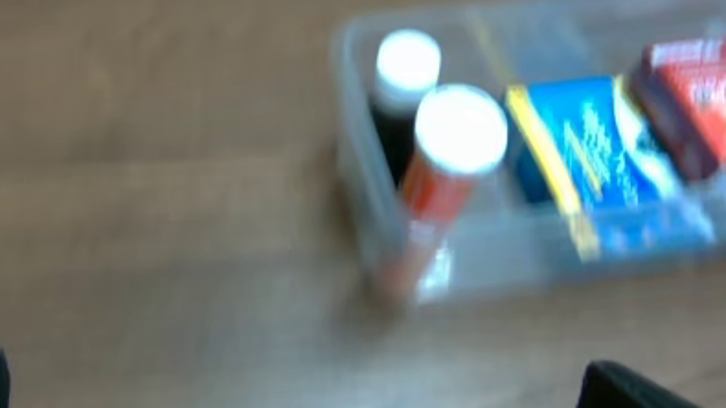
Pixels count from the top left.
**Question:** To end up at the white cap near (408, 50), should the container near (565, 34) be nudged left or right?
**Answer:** Left

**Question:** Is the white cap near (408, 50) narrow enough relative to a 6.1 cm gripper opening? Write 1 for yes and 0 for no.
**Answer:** 1

